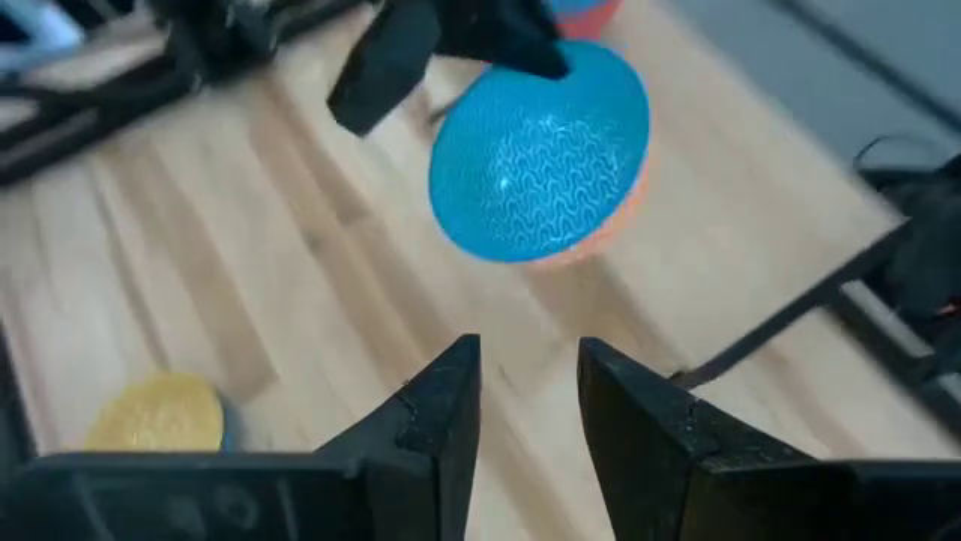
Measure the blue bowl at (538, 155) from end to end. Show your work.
Actual span ~ 12.1 cm
Edge pixels: (429, 194), (648, 117)
Apparent span = sqrt((648 - 429)**2 + (194 - 117)**2) = 232 px
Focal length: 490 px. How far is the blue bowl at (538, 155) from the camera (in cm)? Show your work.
Depth = focal length * actual span / apparent span = 490 * 12.1 / 232 = 25.6 cm
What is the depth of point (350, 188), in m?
0.565
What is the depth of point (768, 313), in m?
0.334
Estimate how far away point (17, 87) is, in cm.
52.6
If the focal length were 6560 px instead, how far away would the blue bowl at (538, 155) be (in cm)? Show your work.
Depth = focal length * actual span / apparent span = 6560 * 12.1 / 232 = 342.1 cm
